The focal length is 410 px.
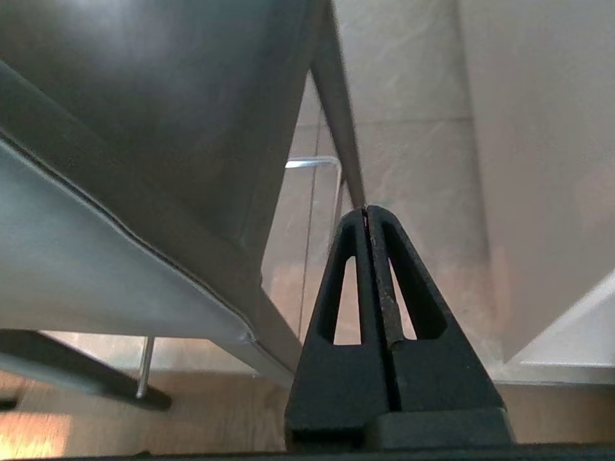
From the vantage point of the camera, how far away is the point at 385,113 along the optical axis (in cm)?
107.8

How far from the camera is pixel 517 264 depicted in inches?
20.31

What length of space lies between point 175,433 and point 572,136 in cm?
80.7

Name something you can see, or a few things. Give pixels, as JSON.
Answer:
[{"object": "stool", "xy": [114, 161]}]

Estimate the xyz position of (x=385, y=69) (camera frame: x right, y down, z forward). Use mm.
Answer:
(226, -458, 1156)

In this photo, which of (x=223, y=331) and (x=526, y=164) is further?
(x=526, y=164)

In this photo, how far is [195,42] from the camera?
366 mm

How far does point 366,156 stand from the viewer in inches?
40.19

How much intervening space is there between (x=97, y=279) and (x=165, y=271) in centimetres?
3.3

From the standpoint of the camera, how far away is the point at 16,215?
0.150 m

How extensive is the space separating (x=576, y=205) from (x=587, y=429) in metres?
0.539

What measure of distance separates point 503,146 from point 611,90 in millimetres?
302

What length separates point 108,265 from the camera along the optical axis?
7.40 inches

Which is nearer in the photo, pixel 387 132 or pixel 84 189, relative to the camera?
pixel 84 189

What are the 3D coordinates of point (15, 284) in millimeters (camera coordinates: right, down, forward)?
(-142, 26, 209)

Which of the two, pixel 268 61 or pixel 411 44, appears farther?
pixel 411 44

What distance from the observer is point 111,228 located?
16.4cm

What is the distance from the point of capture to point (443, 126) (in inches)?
39.95
